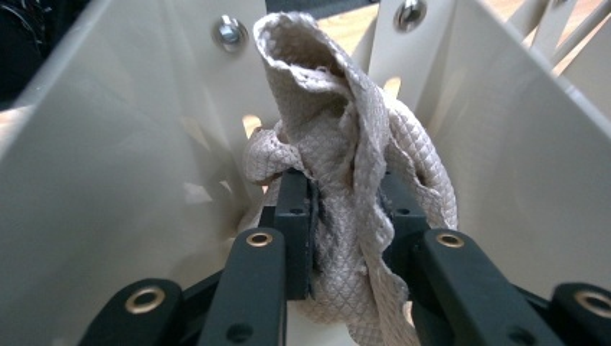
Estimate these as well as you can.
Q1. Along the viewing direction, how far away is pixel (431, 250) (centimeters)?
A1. 6.7 cm, roughly.

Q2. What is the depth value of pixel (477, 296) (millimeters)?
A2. I'd say 55 mm.

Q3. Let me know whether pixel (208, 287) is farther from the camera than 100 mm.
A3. No

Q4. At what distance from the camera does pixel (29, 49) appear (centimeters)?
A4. It's about 106.7 cm away.

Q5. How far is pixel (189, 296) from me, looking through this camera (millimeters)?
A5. Roughly 65 mm from the viewpoint.

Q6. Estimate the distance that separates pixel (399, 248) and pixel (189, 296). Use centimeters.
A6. Estimated: 5.0 cm.

